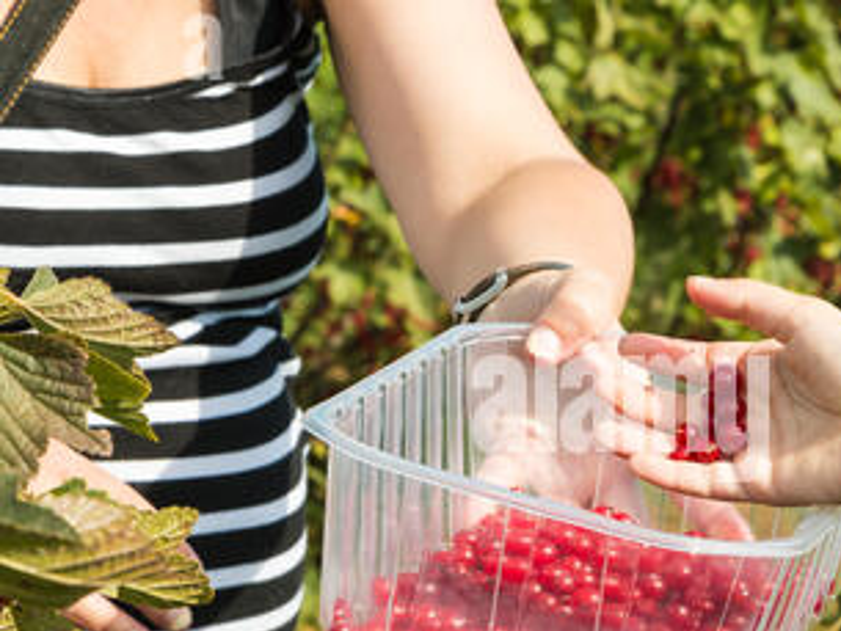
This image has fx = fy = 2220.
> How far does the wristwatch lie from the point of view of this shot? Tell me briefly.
Maybe 82.6 cm.
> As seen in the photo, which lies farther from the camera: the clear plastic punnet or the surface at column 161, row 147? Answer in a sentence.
The surface at column 161, row 147 is deeper.
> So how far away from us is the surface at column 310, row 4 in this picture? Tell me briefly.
About 88.5 cm from the camera.
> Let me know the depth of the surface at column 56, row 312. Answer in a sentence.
It's 62.1 cm away.
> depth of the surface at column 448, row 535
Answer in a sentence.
The camera is 75.0 cm from the surface at column 448, row 535.
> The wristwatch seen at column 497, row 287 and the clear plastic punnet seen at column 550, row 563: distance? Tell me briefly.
Roughly 14.7 cm.
